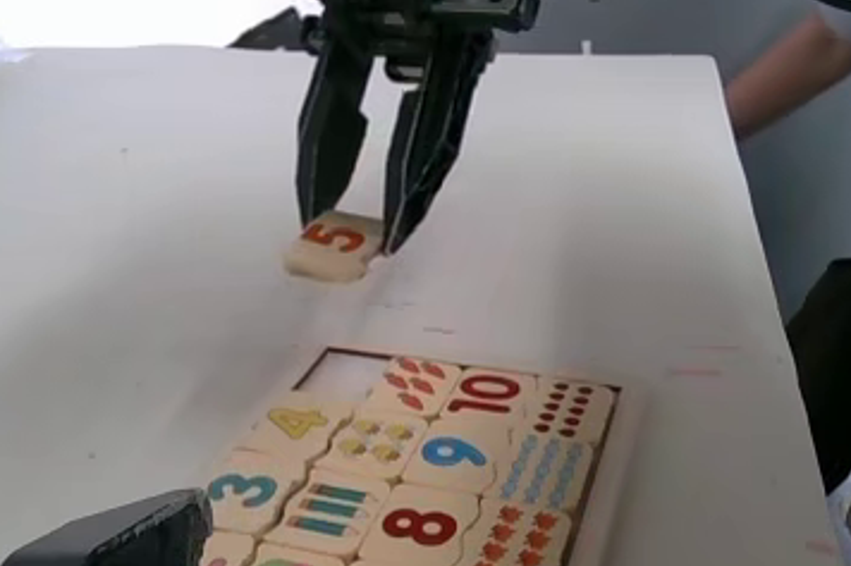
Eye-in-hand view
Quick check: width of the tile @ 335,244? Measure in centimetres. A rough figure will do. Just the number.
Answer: 3
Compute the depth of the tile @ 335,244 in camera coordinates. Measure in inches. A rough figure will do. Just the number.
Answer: 14
